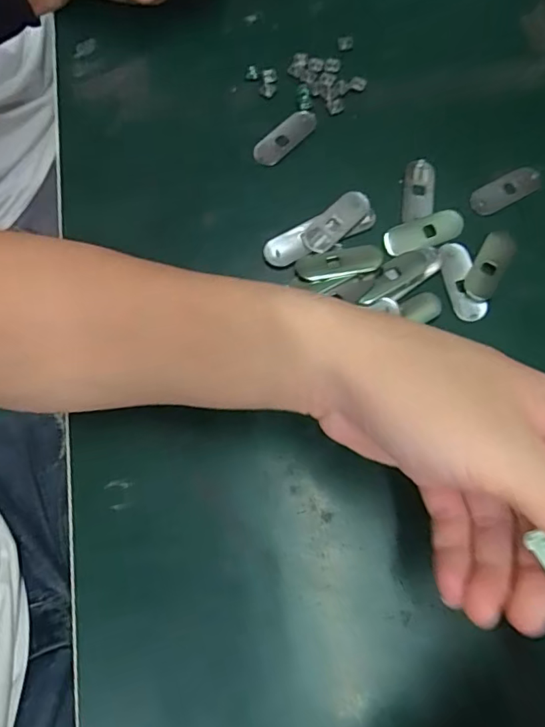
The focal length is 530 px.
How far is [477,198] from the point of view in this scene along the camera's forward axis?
1.082ft

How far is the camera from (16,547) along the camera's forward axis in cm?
39.2

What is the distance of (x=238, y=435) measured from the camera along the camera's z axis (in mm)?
283

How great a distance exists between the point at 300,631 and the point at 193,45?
37.1 cm

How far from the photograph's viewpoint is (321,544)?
268 millimetres

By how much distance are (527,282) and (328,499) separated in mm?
172

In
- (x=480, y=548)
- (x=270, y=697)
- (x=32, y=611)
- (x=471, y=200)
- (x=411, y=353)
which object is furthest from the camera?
(x=32, y=611)

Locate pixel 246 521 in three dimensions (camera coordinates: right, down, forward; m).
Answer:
(-0.013, 0.081, 0.270)

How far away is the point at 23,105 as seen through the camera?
1.695ft

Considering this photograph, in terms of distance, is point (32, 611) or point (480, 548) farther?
point (32, 611)

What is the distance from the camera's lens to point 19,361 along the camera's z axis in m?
0.236

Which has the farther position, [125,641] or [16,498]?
[16,498]

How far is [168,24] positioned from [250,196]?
155 millimetres

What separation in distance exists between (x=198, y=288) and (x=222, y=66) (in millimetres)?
219

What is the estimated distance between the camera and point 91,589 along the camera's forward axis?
25.7 cm

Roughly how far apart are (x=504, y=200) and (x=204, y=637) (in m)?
0.303

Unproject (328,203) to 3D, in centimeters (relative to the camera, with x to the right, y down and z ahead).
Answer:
(3.4, -9.7, 32.2)

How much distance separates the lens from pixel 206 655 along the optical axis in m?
0.250

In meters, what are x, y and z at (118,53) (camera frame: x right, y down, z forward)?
(-0.106, -0.213, 0.362)

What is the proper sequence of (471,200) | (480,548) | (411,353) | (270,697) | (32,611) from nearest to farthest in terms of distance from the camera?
(411,353) → (480,548) → (270,697) → (471,200) → (32,611)

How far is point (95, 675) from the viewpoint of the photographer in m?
0.245

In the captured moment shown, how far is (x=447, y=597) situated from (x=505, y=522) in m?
0.039

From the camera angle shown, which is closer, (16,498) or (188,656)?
(188,656)
